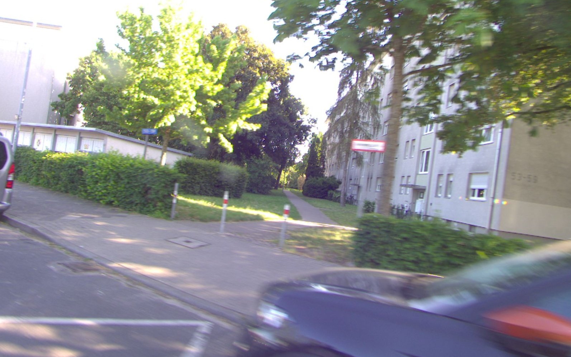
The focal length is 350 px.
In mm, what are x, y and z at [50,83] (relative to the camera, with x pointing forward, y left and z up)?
(44032, 30180, 11675)

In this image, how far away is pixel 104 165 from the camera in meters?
10.0

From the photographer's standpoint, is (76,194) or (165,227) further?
(76,194)

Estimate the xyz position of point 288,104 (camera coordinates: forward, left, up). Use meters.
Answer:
(35.63, -0.23, 7.14)

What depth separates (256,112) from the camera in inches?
541

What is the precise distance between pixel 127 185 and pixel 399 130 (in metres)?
7.23

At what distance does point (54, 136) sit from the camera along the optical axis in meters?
21.7

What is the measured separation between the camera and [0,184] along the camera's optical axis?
678 cm

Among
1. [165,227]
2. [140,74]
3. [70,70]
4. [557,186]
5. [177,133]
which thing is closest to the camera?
[165,227]

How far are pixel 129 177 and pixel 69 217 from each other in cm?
199

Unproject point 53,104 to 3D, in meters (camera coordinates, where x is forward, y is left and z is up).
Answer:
(41.23, 27.82, 8.51)

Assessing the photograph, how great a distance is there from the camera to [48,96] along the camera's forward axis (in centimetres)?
4401

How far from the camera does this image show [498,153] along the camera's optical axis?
53.4 feet

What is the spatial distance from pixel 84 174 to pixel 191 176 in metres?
6.83

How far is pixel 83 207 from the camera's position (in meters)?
9.68

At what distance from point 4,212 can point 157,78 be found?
20.9 ft

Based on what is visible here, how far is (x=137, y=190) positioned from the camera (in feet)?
31.2

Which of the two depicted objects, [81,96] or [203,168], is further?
[81,96]

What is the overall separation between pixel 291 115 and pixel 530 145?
2391 centimetres

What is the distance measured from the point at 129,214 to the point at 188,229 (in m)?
2.03

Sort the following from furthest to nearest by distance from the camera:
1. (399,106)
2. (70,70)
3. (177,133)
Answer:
1. (70,70)
2. (177,133)
3. (399,106)

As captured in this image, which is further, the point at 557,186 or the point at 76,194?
the point at 557,186

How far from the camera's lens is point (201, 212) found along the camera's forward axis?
11.2 metres
